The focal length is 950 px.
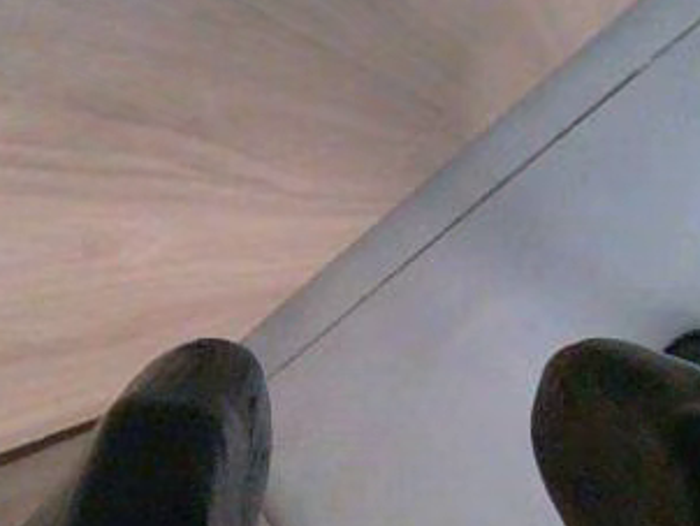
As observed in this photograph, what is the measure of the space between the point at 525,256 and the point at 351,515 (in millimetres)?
241

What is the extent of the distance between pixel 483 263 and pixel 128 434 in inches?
24.39

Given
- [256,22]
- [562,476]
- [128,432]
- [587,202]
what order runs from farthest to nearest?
[587,202]
[256,22]
[562,476]
[128,432]

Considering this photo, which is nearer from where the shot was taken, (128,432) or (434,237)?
(128,432)

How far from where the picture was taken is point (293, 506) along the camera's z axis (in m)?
0.738

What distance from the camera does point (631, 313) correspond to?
652mm

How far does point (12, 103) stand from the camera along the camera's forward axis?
205mm

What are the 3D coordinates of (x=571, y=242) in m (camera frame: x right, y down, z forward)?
(0.154, -0.014, 0.661)

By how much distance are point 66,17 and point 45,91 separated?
24 millimetres

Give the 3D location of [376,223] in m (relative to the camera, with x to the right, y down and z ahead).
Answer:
(0.019, -0.027, 0.675)

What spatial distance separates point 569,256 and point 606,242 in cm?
2.7

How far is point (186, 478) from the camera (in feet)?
0.219

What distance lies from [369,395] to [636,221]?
231mm

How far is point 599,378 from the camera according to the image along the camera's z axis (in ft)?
0.301

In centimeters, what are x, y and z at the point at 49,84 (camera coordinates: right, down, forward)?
(-6.6, -3.9, 20.9)

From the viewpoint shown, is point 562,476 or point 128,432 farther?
point 562,476

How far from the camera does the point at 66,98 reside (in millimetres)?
219

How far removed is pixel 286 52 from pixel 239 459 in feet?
0.727

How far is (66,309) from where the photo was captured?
35.5 cm

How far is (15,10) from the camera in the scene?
0.178 m

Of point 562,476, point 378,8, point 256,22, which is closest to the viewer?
point 562,476

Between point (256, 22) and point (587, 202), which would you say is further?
point (587, 202)

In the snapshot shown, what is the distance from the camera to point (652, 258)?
0.647 metres
